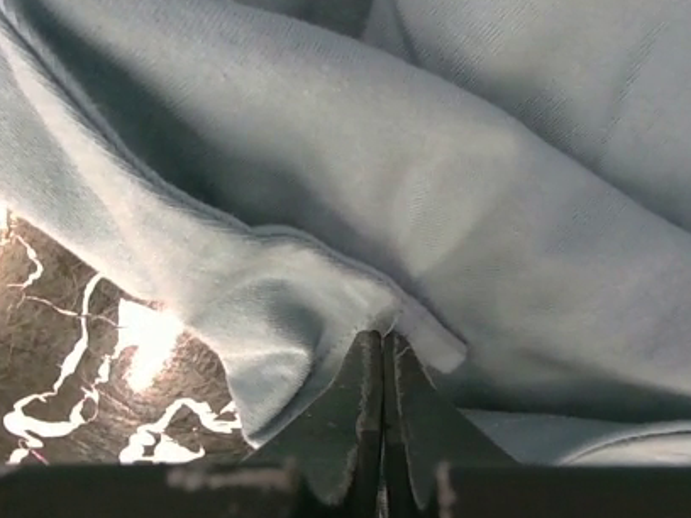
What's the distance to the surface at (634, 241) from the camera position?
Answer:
Roughly 126 mm
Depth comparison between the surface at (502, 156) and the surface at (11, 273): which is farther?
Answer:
The surface at (11, 273)
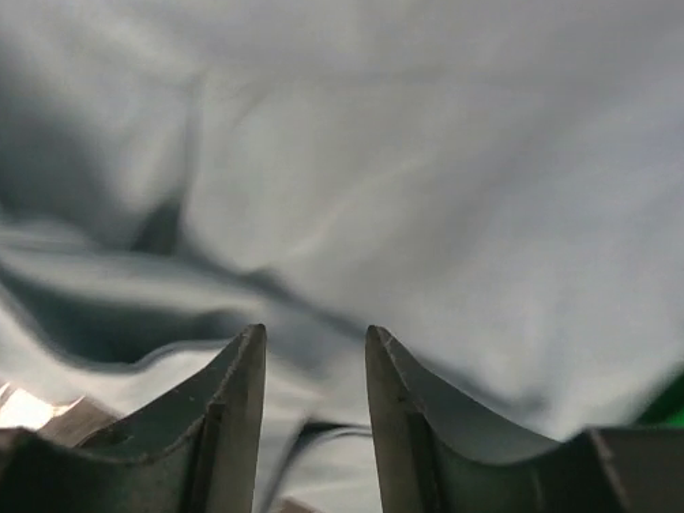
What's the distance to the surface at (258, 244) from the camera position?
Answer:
Roughly 171 mm
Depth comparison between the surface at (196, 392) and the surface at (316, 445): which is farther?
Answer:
The surface at (316, 445)
